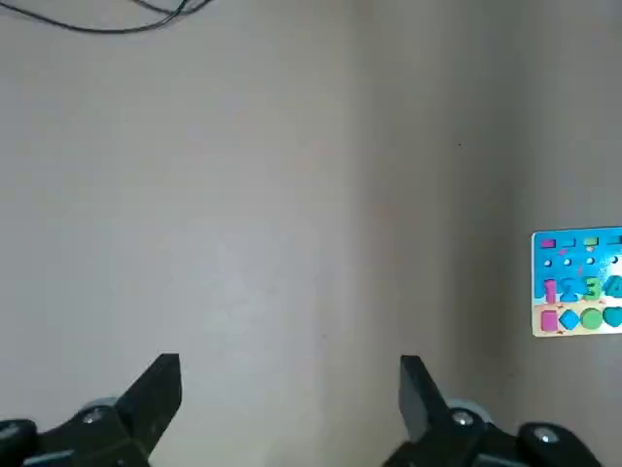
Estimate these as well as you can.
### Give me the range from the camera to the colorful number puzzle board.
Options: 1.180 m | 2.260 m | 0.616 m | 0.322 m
0.616 m

